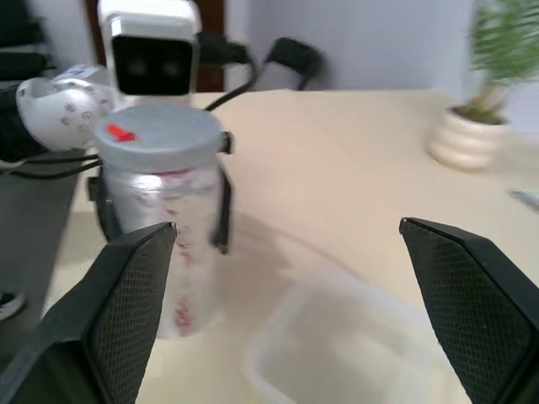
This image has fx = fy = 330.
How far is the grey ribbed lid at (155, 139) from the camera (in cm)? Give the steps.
Physical span: about 5.1 cm
Edges: (94, 139), (221, 139)
Apparent span = 221 - 94 = 127 px
Distance from the camera = focal length * physical span / apparent span = 330 * 5.1 / 127 = 13.3 cm
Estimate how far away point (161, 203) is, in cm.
13.8
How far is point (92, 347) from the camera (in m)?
0.055
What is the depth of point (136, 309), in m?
0.073
